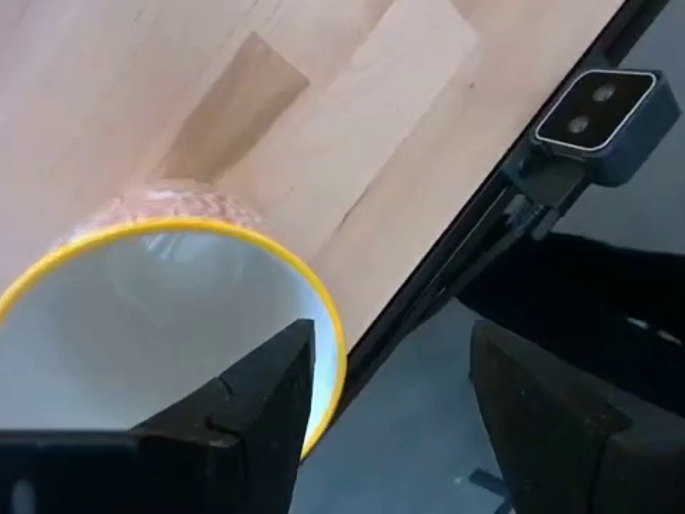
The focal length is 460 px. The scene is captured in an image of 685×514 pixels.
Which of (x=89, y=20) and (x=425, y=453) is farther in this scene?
(x=425, y=453)

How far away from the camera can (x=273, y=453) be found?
0.227 ft

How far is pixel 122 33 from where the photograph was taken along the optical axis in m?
0.176

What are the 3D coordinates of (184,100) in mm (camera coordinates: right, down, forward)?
(-64, -63, 189)

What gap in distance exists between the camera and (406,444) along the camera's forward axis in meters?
0.288

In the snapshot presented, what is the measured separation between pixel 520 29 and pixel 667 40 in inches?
3.87

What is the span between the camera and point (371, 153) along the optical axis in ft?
0.723

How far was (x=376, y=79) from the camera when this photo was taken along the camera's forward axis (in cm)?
21.0

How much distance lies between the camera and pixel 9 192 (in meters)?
0.181

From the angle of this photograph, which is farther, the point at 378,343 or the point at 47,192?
the point at 378,343

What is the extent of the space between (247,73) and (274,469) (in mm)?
166

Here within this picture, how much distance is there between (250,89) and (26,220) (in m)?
0.104

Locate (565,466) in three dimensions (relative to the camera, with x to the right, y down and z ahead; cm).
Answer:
(3.4, 3.2, 6.8)

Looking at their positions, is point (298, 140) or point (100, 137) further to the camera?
point (298, 140)

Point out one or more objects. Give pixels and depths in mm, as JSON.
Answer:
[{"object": "patterned mug", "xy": [154, 343], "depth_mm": 214}]

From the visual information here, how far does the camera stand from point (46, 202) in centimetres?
18.6

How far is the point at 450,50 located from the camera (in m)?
0.215

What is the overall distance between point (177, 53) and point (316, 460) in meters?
0.223
